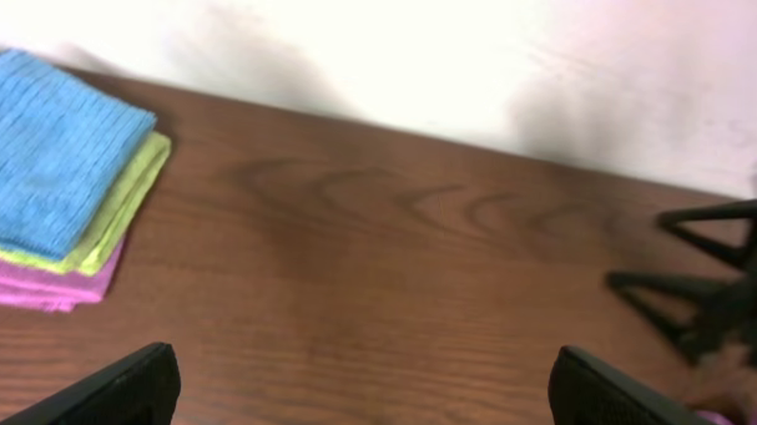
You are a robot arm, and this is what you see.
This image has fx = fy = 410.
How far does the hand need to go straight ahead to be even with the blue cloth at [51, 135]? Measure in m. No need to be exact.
0.24 m forward.
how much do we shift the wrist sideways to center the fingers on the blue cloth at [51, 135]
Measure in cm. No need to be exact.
24 cm left, approximately.
